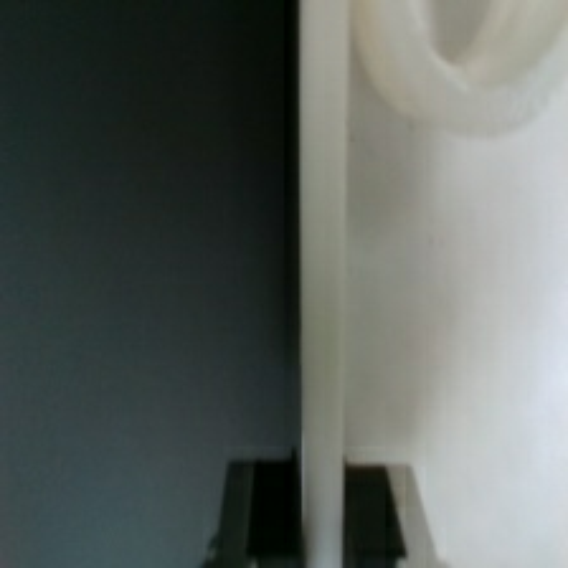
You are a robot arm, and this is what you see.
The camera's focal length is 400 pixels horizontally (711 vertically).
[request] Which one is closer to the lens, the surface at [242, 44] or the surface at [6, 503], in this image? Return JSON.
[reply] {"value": "surface at [242, 44]"}
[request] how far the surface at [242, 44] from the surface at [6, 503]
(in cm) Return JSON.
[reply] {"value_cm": 10.0}
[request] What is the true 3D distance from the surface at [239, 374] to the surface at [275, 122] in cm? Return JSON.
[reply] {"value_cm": 3.7}
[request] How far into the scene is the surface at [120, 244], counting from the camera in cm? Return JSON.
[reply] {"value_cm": 10.1}
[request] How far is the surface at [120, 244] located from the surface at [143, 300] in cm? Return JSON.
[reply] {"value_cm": 1.0}
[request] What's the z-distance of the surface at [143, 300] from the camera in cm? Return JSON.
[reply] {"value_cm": 10.2}
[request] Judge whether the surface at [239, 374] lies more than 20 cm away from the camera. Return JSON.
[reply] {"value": false}
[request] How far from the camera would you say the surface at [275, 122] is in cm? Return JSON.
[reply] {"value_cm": 9.4}
